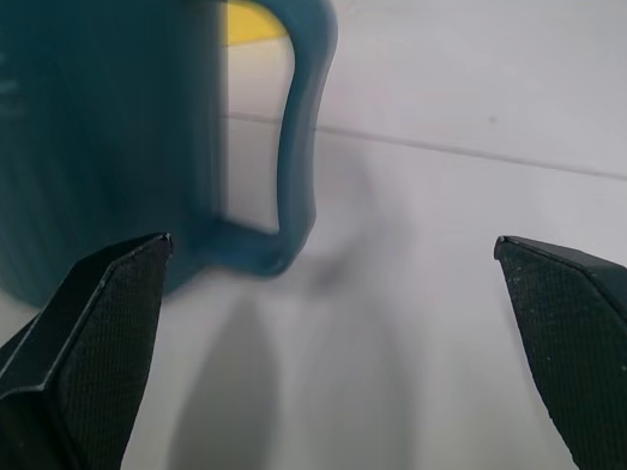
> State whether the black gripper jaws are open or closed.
Open
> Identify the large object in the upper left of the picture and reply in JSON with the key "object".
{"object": "teal mug"}
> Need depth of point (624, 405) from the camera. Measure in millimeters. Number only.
66
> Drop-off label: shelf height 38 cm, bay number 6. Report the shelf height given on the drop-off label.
The shelf height is 38 cm.
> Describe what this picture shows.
A blurry teal mug with a handle is on a white surface, with part of something yellow behind it and two black gripper fingers at the sides.
